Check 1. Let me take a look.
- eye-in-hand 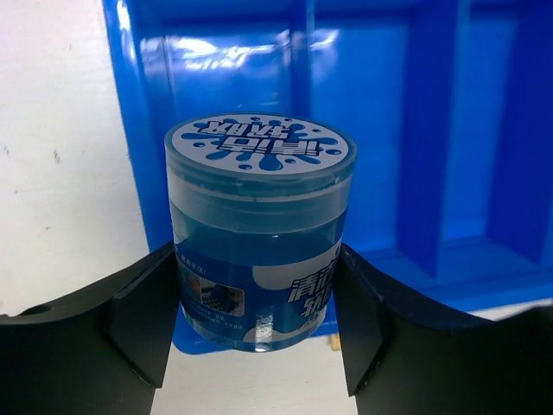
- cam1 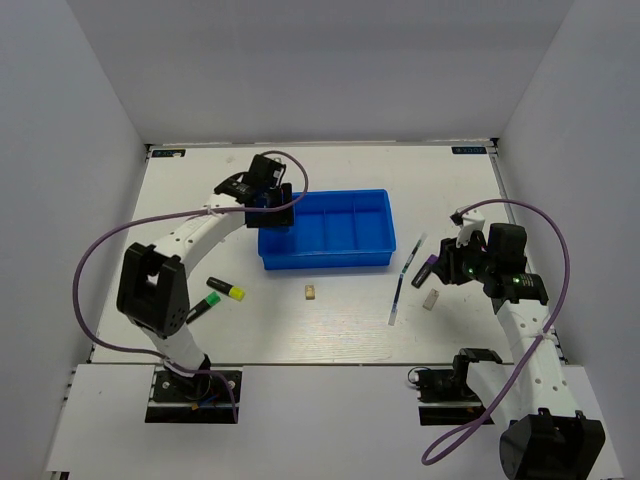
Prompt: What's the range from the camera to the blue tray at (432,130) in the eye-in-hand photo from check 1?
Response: 221 mm.

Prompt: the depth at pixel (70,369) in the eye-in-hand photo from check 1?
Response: 65 mm.

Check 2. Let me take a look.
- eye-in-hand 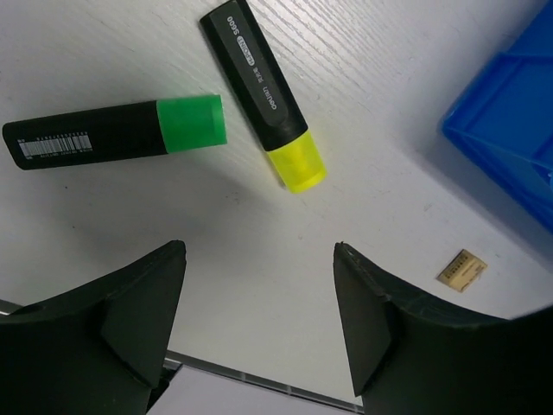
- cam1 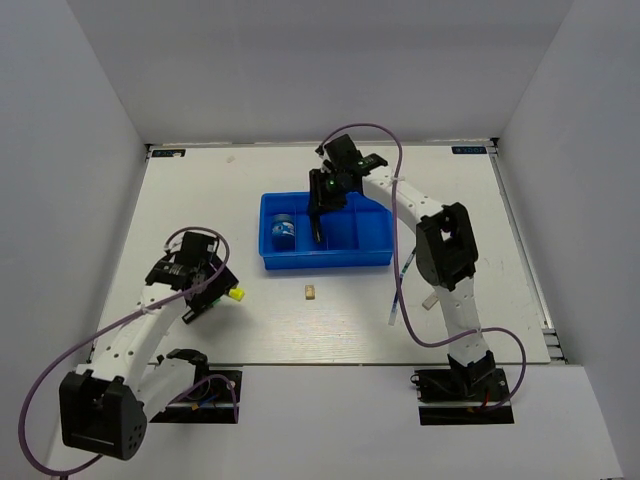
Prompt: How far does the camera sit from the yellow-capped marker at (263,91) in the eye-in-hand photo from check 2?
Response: 171 mm.

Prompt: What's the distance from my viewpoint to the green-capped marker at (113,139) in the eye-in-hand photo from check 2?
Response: 166 mm.

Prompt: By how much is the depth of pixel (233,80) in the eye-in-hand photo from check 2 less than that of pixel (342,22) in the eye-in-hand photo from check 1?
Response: 51 mm.

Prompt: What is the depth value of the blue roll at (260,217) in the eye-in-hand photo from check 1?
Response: 94 mm.

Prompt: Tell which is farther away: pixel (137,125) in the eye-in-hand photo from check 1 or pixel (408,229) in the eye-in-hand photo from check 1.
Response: Pixel (408,229) in the eye-in-hand photo from check 1.

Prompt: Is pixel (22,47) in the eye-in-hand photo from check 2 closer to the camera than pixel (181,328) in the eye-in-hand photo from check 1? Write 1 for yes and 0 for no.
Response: 1

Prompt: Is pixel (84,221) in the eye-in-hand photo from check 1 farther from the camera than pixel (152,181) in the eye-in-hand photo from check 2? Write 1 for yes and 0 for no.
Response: 1

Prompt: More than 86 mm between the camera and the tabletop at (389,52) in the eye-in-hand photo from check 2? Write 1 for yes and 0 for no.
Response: 1

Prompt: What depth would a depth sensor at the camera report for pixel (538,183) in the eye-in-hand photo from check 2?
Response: 181 mm.

